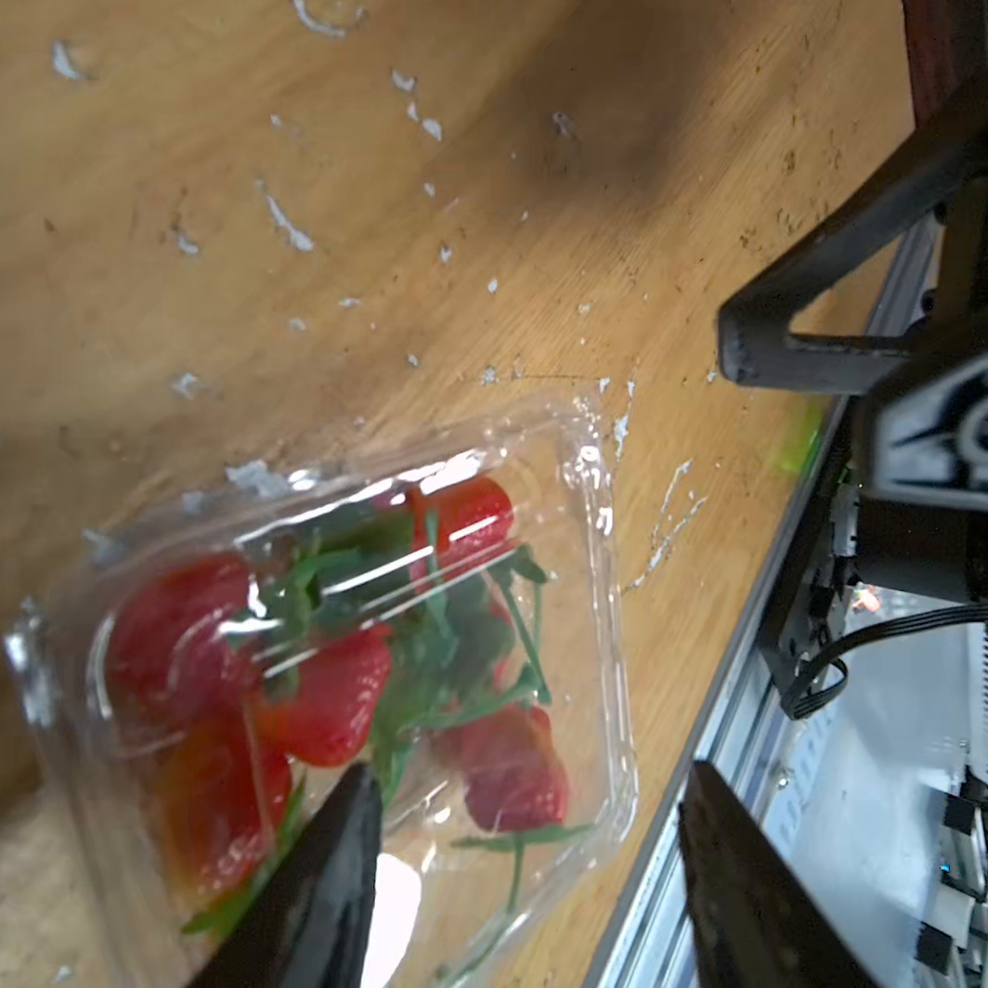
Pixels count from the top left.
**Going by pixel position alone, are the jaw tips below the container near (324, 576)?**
Yes.

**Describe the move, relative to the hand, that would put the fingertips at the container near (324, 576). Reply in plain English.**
In gripper coordinates, the offset from the fingertips to the container is 3.5 cm left, 1.0 cm up and 3.4 cm forward.

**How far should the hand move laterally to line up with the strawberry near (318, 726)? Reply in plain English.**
The TCP must translate sideways to align with the strawberry near (318, 726), by 3.4 cm left.

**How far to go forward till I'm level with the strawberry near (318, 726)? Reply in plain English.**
The gripper's remaining advance to be level with the strawberry near (318, 726) is 1.5 cm.

